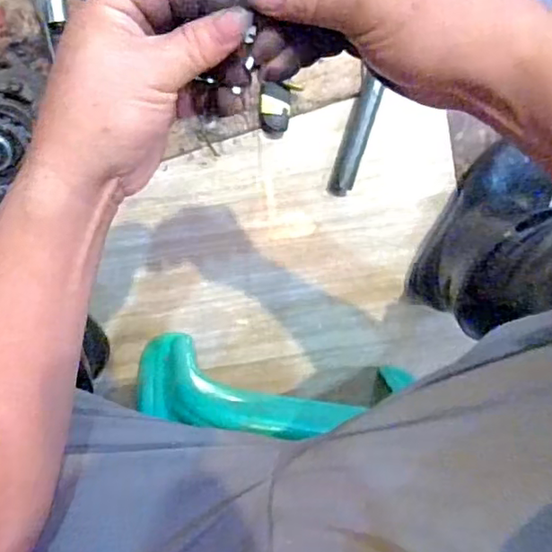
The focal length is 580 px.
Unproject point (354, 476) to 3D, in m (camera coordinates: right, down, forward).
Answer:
(0.046, 0.128, 0.406)

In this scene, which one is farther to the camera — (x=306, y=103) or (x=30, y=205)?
(x=306, y=103)

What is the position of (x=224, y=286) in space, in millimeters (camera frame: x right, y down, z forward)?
(-73, 11, 755)

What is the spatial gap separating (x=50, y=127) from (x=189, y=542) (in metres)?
0.29

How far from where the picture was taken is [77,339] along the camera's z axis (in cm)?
29.8

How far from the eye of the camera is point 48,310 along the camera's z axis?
26.9 centimetres

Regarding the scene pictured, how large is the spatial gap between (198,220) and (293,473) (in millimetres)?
379

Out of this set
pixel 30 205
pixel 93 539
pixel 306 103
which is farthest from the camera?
pixel 306 103

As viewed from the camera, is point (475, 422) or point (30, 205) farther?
point (475, 422)

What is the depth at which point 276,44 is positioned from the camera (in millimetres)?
276

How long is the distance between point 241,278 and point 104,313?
0.19 m

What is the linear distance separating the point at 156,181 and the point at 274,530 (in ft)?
1.52

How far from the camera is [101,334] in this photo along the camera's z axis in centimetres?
75.1

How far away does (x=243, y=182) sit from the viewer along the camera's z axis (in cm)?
74.0

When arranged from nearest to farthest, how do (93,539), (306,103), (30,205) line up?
(30,205), (93,539), (306,103)

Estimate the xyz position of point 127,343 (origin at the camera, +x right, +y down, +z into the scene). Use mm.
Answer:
(-203, 87, 760)

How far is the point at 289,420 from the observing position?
1.891 feet

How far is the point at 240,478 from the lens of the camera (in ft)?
1.39

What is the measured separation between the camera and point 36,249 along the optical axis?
0.25 meters

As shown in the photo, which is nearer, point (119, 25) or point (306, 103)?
point (119, 25)

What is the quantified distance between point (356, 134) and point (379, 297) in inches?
8.41

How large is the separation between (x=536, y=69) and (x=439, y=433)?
9.47 inches

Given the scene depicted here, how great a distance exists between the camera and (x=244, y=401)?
0.61 m
